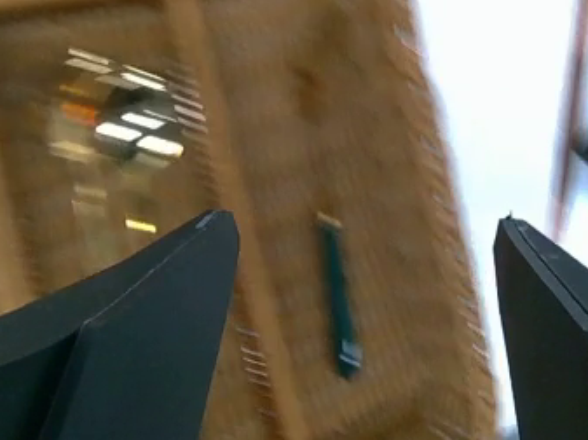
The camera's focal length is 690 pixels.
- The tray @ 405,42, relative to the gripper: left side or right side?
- Confirmed: right.
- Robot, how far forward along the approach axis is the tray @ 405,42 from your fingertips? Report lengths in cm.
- Approx. 16.1cm.
